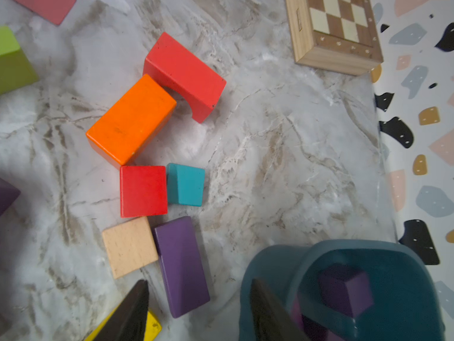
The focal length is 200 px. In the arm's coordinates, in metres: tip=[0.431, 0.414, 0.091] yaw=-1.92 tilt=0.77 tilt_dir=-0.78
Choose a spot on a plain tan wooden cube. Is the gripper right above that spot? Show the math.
Plain tan wooden cube: at (130, 246)
Going straight down, the gripper lands at: (173, 267)
Error right in the image ≈ -0.031 m
Error up in the image ≈ 0.016 m
Image right, in the arm's axes = (cos(yaw), sin(yaw)) = (cos(-1.92), sin(-1.92)) = (-0.342, -0.940)
Image up, in the arm's axes = (-sin(yaw), cos(yaw)) = (0.940, -0.342)
Move = error right * image right + error up * image up = -0.031 * (-0.342, -0.940) + 0.016 * (0.940, -0.342) = (0.026, 0.024) m
New position = tip + move = (0.431, 0.414) + (0.026, 0.024) = (0.457, 0.438) m
Length of the move = sqrt(0.026^2 + 0.024^2) = 0.035 m
Lined up (within 0.02 m)? 0.035 >= 0.02, so no
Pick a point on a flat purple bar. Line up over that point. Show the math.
Flat purple bar: at (182, 264)
Going straight down, the gripper lands at: (173, 267)
Error right in the image ≈ 0.007 m
Error up in the image ≈ 0.002 m
Image right, in the arm's axes = (cos(yaw), sin(yaw)) = (cos(-1.92), sin(-1.92)) = (-0.342, -0.940)
Image up, in the arm's axes = (-sin(yaw), cos(yaw)) = (0.940, -0.342)
Move = error right * image right + error up * image up = 0.007 * (-0.342, -0.940) + 0.002 * (0.940, -0.342) = (-0.001, -0.007) m
New position = tip + move = (0.431, 0.414) + (-0.001, -0.007) = (0.430, 0.407) m
Length of the move = sqrt((-0.001)^2 + (-0.007)^2) = 0.007 m
Lined up to begin with (within 0.02 m)? 0.007 < 0.02, so yes
